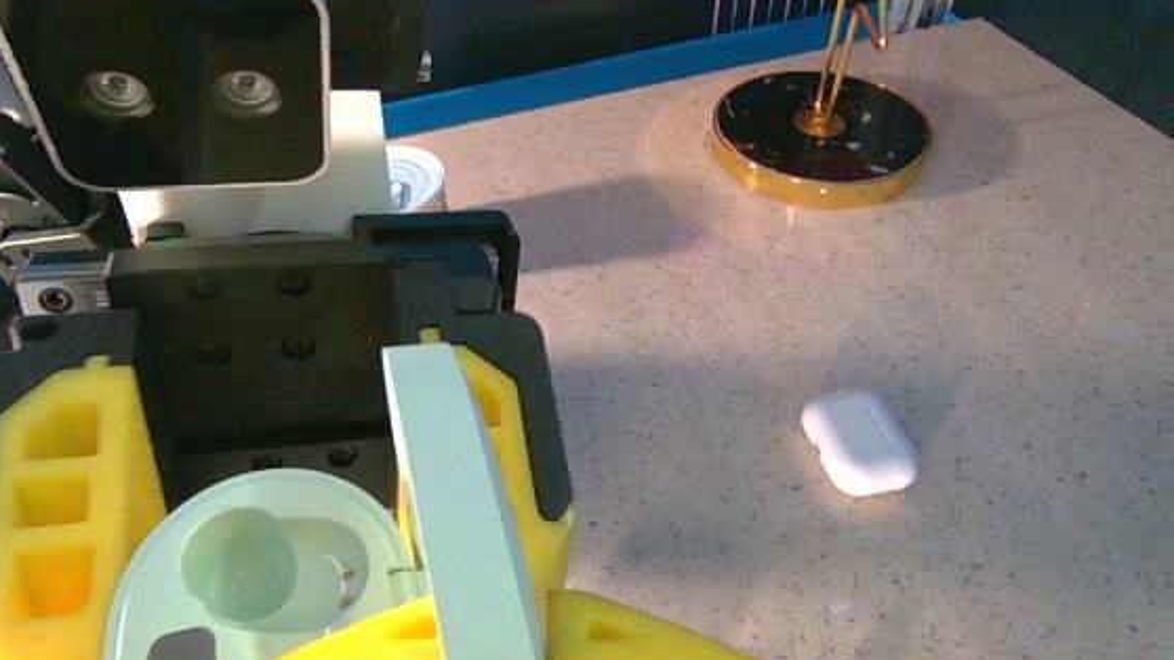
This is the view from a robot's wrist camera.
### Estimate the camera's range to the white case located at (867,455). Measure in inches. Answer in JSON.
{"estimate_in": 16}

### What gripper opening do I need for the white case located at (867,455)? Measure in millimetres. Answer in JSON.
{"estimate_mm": 44}

